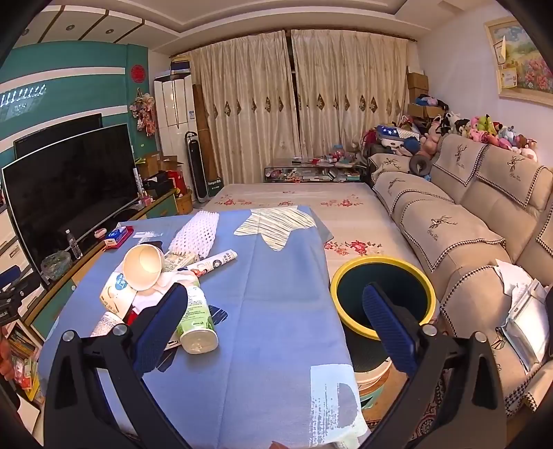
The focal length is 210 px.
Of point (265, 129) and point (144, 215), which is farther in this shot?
point (265, 129)

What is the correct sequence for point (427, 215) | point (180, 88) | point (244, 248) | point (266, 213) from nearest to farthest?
1. point (244, 248)
2. point (266, 213)
3. point (427, 215)
4. point (180, 88)

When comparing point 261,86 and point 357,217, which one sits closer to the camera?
point 357,217

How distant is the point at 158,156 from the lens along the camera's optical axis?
210.4 cm

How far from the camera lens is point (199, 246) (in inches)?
16.41

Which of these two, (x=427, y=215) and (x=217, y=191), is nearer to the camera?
(x=427, y=215)

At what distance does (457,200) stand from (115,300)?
79.71 inches

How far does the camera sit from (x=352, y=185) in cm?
233.5

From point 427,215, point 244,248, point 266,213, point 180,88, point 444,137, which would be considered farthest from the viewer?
point 180,88

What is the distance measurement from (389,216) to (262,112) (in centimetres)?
209.8

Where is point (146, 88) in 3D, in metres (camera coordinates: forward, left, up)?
(1.976, 1.692, 1.810)

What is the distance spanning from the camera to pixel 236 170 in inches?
117.83

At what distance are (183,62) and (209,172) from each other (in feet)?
5.419

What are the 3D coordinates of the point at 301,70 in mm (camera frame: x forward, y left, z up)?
(2244, -348, 2059)

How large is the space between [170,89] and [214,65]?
2.466 feet

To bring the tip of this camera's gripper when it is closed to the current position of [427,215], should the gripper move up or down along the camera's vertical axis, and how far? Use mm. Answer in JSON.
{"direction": "up", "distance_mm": 103}

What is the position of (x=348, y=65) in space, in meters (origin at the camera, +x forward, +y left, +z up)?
(2.077, -0.961, 2.101)

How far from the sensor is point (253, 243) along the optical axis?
1.599ft

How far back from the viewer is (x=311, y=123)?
2662 millimetres

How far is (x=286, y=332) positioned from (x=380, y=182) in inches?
75.57

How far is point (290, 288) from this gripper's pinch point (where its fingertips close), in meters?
0.242

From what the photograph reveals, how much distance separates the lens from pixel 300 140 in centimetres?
281.7

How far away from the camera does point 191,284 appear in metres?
0.315

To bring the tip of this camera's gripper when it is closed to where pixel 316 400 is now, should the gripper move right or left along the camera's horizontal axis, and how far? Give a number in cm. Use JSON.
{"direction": "right", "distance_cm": 4.8}

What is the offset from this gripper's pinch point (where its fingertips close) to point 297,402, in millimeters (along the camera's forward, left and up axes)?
(56, -25, -171)

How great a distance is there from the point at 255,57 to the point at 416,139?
2278 mm

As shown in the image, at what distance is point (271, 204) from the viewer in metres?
2.055
